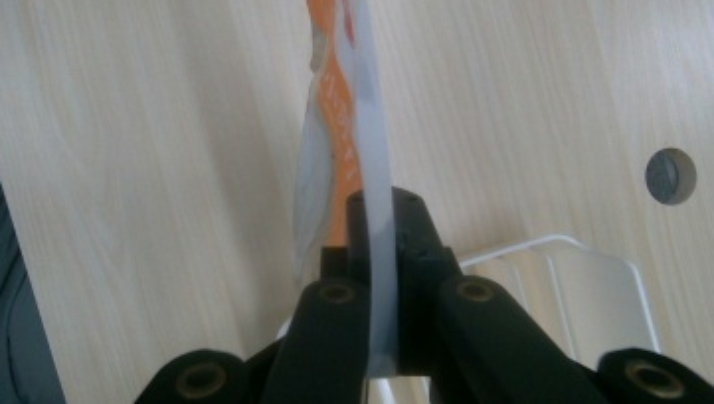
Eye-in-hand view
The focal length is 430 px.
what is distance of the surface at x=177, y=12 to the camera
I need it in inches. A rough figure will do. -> 12 inches
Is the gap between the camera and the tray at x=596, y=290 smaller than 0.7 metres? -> yes
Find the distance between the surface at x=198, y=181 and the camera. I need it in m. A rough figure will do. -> 0.32 metres
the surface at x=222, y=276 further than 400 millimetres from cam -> no
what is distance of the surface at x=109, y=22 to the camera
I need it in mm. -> 305 millimetres
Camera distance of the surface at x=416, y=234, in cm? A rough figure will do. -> 9 centimetres
